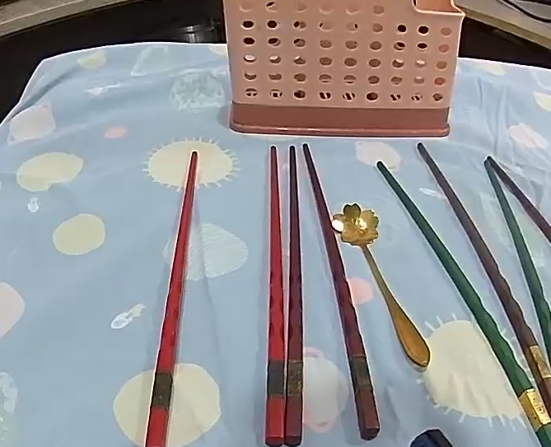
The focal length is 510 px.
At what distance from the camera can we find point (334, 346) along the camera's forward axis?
0.234 m

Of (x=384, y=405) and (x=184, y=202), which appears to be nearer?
(x=384, y=405)

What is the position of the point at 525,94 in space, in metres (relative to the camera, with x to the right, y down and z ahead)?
(0.260, -0.138, 0.468)

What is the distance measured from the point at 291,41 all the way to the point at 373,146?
0.331ft

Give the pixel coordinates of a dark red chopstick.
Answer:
[340,291]

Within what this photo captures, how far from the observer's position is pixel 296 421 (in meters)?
0.196

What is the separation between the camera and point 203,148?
380 mm

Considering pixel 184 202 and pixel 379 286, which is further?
pixel 184 202

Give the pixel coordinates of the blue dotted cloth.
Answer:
[48,381]

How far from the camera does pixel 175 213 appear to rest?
1.033ft

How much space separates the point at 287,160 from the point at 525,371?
0.220m

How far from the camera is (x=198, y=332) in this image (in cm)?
23.9

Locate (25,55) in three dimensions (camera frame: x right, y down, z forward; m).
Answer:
(-0.357, -0.260, 0.657)

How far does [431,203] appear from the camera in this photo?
33.1cm

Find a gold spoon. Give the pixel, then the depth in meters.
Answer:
[385, 282], 0.271 meters

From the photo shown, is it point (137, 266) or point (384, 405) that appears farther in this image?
point (137, 266)

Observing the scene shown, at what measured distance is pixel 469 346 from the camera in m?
0.234

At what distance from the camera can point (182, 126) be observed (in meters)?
0.414

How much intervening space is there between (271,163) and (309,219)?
0.219 ft

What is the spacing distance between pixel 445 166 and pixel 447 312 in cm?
15.1
